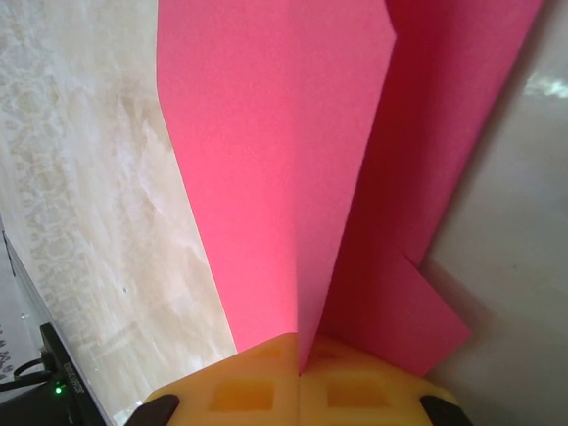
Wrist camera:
measured fingertip distance to the paper near (276, 57)	7 cm
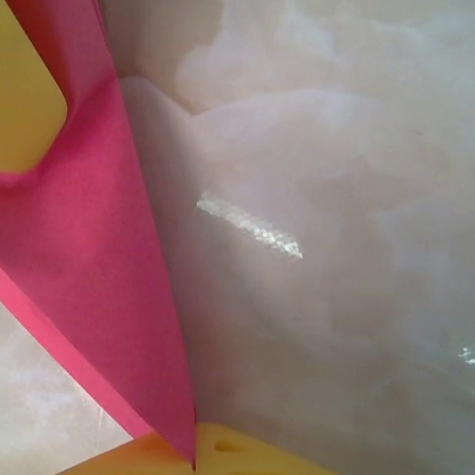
measured fingertip distance to the pink paper near (64, 231)	5 cm
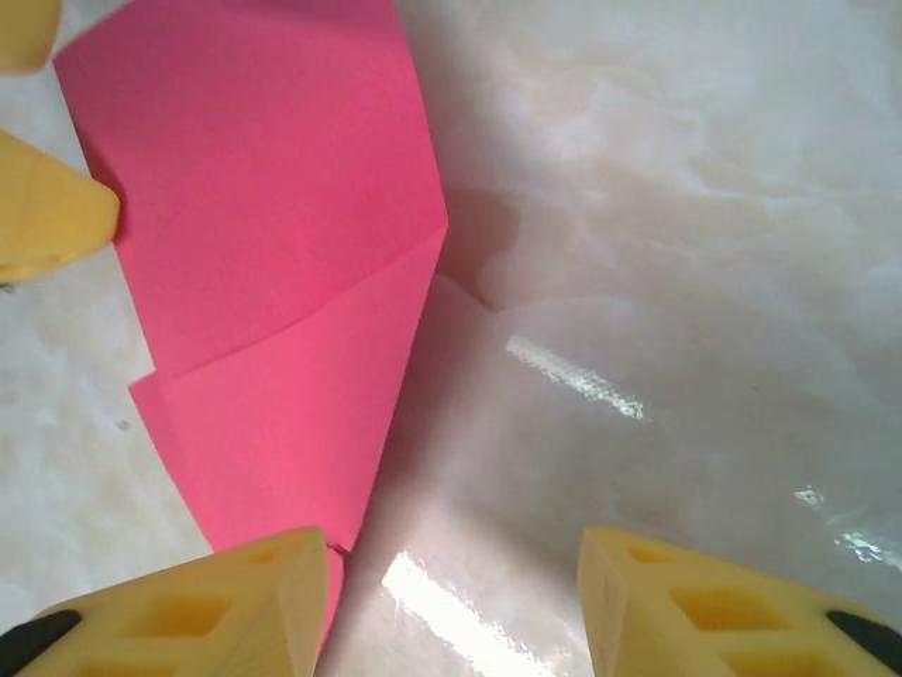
measured fingertip distance to the paper near (255, 133)	11 cm
